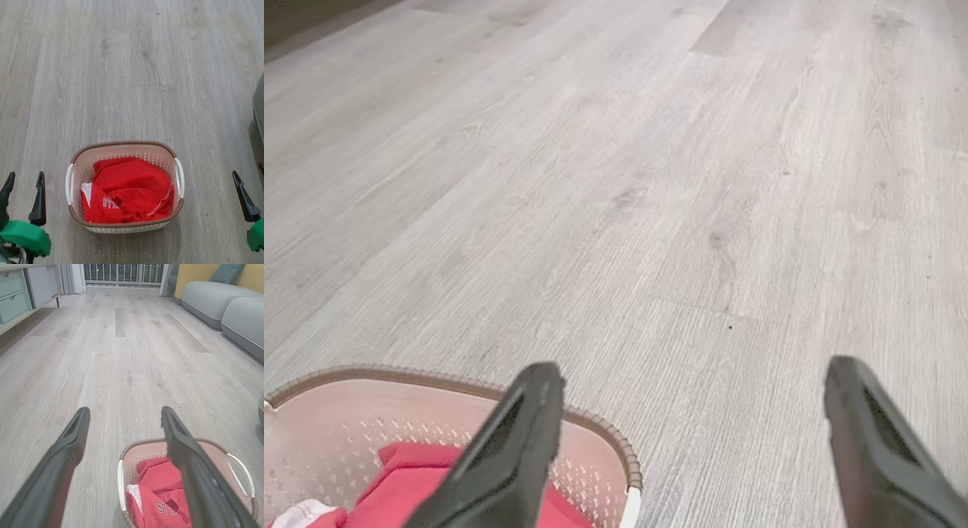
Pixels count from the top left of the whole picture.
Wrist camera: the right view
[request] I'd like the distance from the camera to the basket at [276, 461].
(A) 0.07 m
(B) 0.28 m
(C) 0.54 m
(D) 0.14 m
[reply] C
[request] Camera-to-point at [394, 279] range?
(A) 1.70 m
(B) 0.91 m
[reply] B
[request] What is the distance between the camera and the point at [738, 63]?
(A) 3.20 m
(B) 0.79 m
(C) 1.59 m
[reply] C
